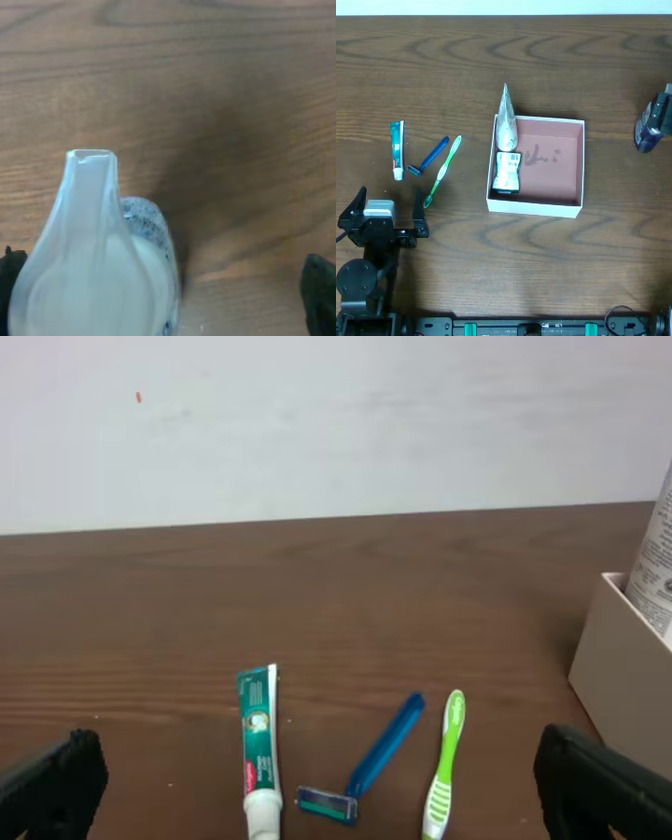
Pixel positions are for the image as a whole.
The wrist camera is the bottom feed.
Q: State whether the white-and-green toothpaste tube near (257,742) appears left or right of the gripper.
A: Horizontally, the white-and-green toothpaste tube near (257,742) is offset from the gripper to the left.
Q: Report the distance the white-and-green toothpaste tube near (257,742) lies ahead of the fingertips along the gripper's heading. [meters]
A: Along the tool axis, the white-and-green toothpaste tube near (257,742) sits beyond the tool tip by 0.140m.
